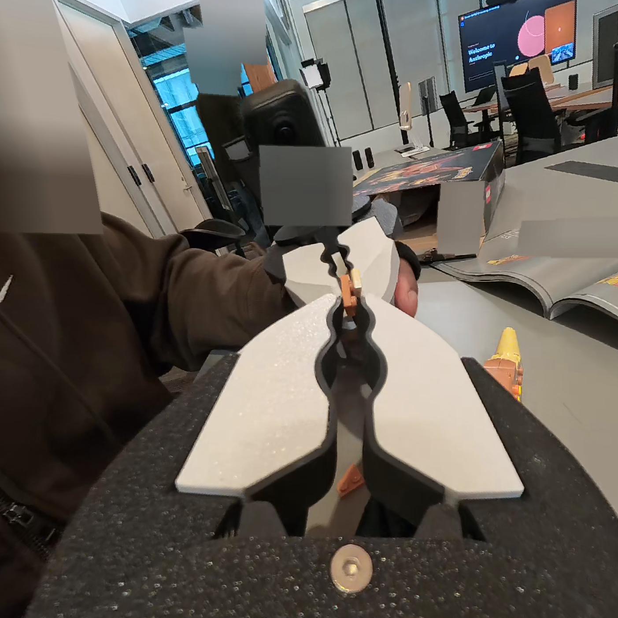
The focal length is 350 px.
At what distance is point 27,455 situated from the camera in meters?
0.270

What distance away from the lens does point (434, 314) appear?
0.324 meters

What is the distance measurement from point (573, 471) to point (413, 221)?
1.829ft

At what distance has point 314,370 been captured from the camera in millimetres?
90

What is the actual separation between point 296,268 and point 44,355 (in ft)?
0.739

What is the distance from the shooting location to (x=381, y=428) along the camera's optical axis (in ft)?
0.241

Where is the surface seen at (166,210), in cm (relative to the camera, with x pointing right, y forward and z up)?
(-129.3, 355.9, 90.3)

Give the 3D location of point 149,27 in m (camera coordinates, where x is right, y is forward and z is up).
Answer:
(-1.693, 4.268, 3.069)

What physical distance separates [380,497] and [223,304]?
0.311m

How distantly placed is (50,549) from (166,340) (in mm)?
201

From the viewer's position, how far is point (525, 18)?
464.1 cm

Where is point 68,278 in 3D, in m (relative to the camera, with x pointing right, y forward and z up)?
(-0.208, 0.345, 0.025)

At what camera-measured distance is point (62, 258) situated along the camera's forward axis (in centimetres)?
34.5

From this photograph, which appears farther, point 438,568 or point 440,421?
point 440,421

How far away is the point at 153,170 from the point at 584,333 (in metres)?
3.930

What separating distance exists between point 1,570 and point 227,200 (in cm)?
178.8

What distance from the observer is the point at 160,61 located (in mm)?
4773

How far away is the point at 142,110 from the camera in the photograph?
12.302 ft

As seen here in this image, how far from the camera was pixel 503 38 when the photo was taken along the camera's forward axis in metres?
4.795

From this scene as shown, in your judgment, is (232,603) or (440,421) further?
(440,421)
